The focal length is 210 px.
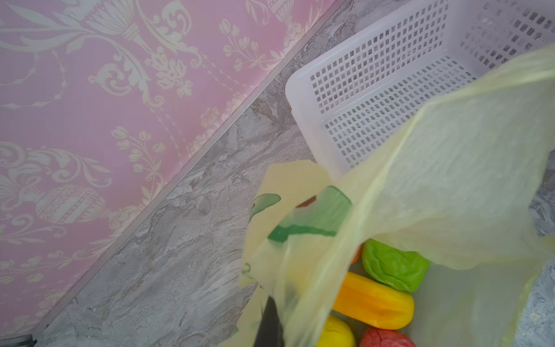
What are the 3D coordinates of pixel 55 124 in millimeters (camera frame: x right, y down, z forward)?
(-322, -67, 322)

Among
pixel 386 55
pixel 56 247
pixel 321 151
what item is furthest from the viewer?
pixel 56 247

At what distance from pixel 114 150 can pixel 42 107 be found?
0.106 m

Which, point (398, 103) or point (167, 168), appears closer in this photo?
point (398, 103)

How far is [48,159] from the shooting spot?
1.112ft

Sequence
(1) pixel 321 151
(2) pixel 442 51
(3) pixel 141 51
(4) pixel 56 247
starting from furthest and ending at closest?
1. (4) pixel 56 247
2. (2) pixel 442 51
3. (3) pixel 141 51
4. (1) pixel 321 151

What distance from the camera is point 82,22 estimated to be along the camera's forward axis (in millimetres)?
283

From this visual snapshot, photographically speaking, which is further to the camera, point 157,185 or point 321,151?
point 157,185

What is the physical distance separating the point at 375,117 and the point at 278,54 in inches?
11.27

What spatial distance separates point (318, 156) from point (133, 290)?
425mm

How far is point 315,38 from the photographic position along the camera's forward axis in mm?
511

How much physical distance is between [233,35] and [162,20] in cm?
13.1

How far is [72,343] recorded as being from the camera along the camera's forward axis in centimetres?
42.3

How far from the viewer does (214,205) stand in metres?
0.433

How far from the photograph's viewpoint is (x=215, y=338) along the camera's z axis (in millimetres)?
344

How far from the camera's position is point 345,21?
0.499 meters

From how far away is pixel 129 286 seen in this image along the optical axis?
1.409ft

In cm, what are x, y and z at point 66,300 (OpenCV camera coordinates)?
(-44.2, 24.9, 46.9)

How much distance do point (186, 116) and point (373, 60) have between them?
1.223 feet

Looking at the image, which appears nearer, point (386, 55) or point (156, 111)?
point (386, 55)

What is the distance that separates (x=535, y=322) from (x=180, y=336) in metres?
0.481

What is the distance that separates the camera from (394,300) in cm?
25.6

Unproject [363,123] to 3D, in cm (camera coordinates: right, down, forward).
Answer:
(16.0, -8.7, 39.4)
